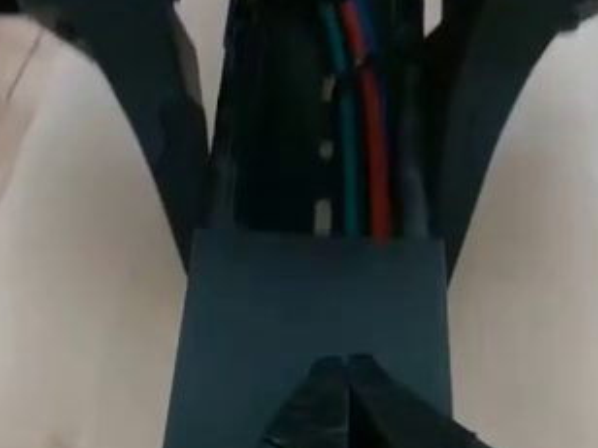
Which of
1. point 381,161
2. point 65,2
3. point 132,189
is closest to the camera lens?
point 65,2

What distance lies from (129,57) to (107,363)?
0.070m

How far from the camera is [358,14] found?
14.4 cm

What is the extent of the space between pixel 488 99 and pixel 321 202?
40 millimetres

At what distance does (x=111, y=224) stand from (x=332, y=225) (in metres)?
0.067

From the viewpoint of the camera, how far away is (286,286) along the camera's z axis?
11.8 centimetres

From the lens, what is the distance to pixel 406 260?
0.402 feet

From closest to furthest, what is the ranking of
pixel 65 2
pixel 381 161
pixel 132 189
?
pixel 65 2, pixel 381 161, pixel 132 189

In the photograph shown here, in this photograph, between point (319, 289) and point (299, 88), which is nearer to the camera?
point (319, 289)

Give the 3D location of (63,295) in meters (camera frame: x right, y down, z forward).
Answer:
(-0.059, 0.018, 0.155)

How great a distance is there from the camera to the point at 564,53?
0.689 ft

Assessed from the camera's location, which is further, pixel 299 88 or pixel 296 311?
pixel 299 88

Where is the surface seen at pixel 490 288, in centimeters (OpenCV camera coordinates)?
(5.0, 1.7, 16.3)

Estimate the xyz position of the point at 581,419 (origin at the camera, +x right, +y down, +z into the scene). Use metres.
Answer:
(0.065, 0.045, 0.143)

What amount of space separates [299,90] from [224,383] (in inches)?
2.62

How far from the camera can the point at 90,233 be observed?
16.3 cm

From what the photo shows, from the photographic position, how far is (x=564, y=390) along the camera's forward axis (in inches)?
5.76

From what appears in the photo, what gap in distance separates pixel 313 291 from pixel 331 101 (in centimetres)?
4.5

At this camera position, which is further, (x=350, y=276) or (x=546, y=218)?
(x=546, y=218)

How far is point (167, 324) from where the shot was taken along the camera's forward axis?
0.150 meters

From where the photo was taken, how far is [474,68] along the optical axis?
0.422ft

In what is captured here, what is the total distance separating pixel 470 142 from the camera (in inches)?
5.26

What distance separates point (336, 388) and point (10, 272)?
10.6cm
